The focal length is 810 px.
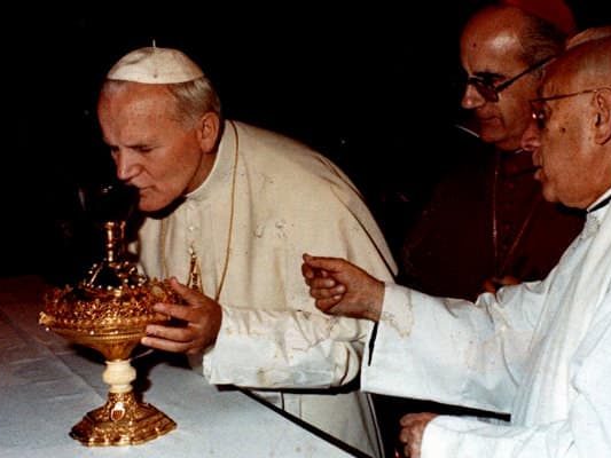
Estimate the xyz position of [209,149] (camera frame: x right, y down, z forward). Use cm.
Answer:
(-35, -29, 293)

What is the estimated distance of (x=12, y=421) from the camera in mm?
2342

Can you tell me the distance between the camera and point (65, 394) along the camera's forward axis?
256cm

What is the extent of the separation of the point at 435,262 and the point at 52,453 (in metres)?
2.05

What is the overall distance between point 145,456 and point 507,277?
66.2 inches

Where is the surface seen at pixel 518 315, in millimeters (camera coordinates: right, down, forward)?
(657, 267, 2483)

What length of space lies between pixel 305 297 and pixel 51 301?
41.0 inches

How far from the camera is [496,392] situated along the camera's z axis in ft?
8.09

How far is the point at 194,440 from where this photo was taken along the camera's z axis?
85.1 inches

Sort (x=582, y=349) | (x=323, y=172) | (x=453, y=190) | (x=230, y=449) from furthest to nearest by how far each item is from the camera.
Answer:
(x=453, y=190)
(x=323, y=172)
(x=230, y=449)
(x=582, y=349)

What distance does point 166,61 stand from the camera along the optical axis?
2.78m

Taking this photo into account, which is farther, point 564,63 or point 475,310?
point 475,310

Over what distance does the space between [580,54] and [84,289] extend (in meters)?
1.38

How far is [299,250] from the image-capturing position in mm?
2981

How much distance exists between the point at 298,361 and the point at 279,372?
73 mm

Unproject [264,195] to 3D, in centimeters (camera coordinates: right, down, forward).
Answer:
(-16, -13, 309)

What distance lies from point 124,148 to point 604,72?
1545 millimetres

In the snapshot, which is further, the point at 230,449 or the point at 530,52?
the point at 530,52

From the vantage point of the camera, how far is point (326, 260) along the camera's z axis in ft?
8.49

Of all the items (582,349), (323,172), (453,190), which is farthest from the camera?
(453,190)

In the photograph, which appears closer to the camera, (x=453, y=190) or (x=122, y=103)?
(x=122, y=103)

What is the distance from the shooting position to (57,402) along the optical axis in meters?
2.49

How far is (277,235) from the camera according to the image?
3035 millimetres
